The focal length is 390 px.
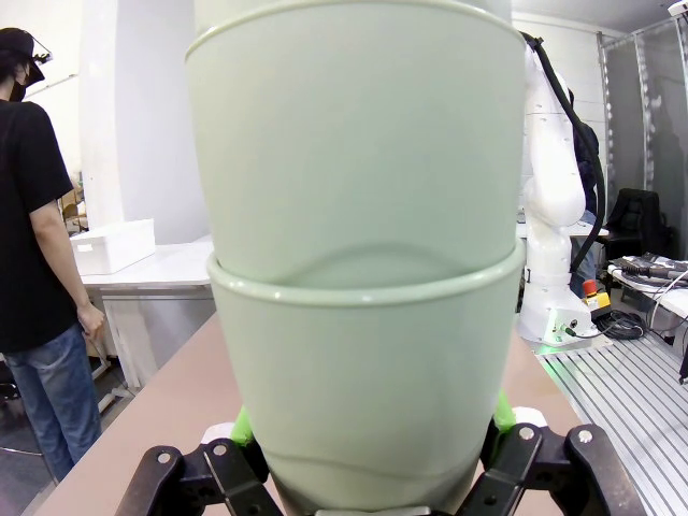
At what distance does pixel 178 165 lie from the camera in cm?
233.8

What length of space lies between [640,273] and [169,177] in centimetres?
243.0

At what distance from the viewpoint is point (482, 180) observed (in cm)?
6.7

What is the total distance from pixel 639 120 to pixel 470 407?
422.5 cm

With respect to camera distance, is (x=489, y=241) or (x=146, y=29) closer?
(x=489, y=241)

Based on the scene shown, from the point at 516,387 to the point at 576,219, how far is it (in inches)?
18.41

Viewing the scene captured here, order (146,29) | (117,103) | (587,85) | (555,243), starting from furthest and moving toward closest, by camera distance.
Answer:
1. (587,85)
2. (146,29)
3. (117,103)
4. (555,243)

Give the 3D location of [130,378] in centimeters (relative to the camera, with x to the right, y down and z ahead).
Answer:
(-128.0, 68.5, 203.3)

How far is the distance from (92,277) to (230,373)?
1.009 m

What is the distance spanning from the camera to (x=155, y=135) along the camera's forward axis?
2.045 metres

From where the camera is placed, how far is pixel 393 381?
7.3 centimetres

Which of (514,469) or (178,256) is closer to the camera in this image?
(514,469)

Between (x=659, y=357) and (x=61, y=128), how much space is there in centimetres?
320.9

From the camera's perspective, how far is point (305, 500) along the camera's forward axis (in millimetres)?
92

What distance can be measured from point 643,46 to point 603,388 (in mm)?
3870

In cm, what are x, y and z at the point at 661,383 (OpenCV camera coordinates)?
(67.9, 25.3, 60.6)

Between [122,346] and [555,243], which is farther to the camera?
[122,346]

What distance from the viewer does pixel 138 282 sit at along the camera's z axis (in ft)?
3.771

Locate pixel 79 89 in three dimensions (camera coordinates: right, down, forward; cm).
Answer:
(-142.1, -93.9, 159.9)

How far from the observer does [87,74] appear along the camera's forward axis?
1.588m

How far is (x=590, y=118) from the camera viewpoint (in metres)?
3.346

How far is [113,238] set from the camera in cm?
129.7

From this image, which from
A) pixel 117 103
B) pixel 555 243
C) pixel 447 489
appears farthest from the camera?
pixel 117 103
